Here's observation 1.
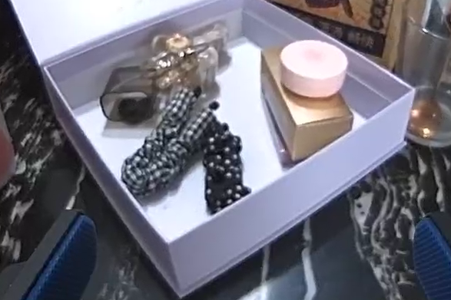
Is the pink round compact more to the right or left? right
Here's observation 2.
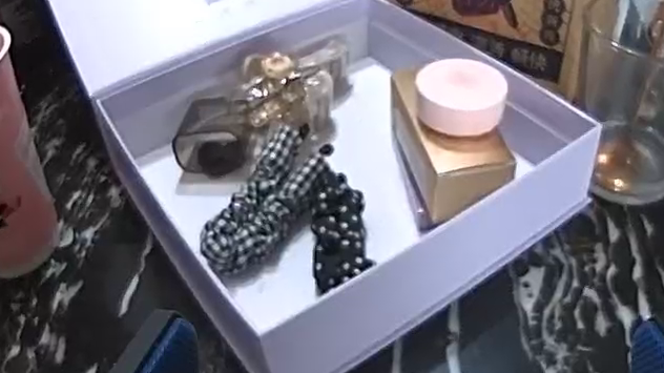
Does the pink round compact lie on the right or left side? right
